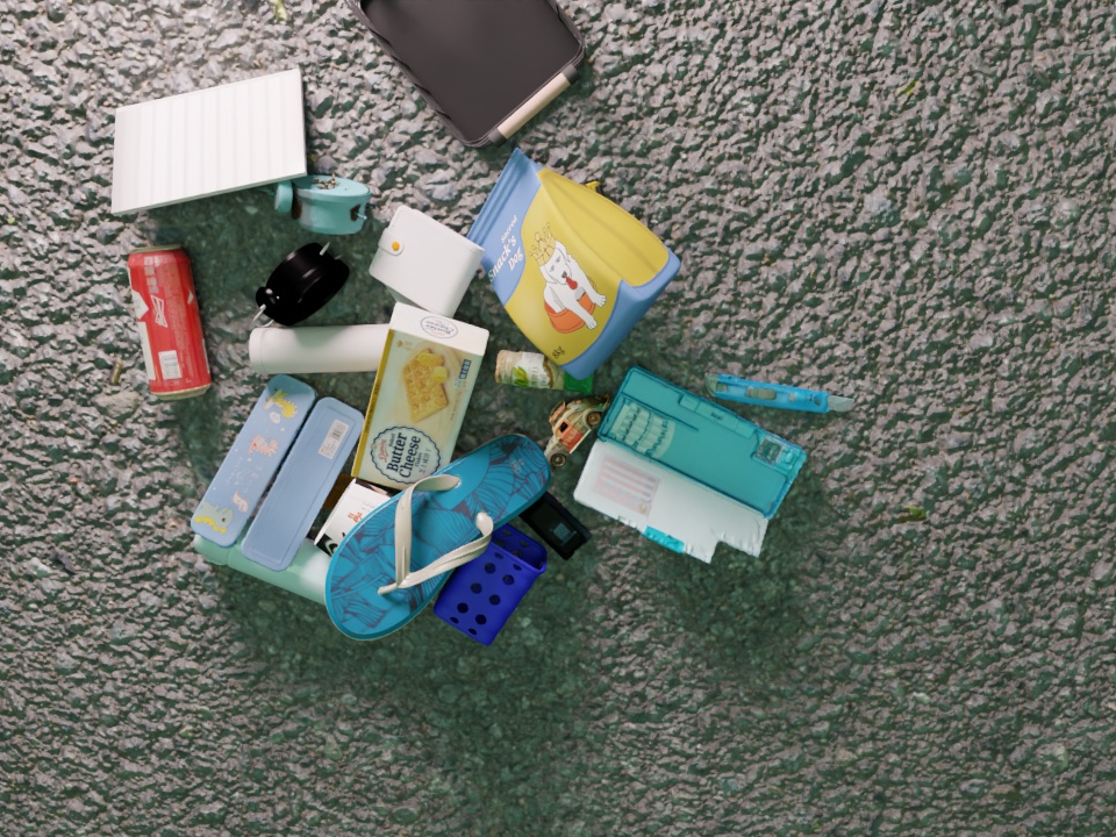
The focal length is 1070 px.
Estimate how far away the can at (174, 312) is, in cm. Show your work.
Edge pixels: (153, 247), (182, 398)
Actual size across the line of sight ≈ 17.2 cm
Size in pixels = √((182 - 153)² + (398 - 247)²) = 154 px
Distance from the camera = focal length · actual size / size in pixels = 1070 · 17.2 / 154 = 119.5 cm
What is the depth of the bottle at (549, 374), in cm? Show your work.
Edge pixels: (495, 368), (593, 378)
Actual size across the line of sight ≈ 11.2 cm
Size in pixels = √((593 - 495)² + (378 - 368)²) = 99 px
Distance from the camera = focal length · actual size / size in pixels = 1070 · 11.2 / 99 = 121.1 cm
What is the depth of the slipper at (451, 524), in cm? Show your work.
Edge pixels: (333, 621), (526, 436)
Actual size across the line of sight ≈ 28.7 cm
Size in pixels = √((526 - 333)² + (621 - 436)²) = 267 px
Distance from the camera = focal length · actual size / size in pixels = 1070 · 28.7 / 267 = 115.0 cm
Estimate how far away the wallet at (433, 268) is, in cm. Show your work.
Edge pixels: (379, 239), (468, 286)
Actual size across the line of sight ≈ 11.1 cm
Size in pixels = √((468 - 379)² + (286 - 239)²) = 101 px
Distance from the camera = focal length · actual size / size in pixels = 1070 · 11.1 / 101 = 117.6 cm
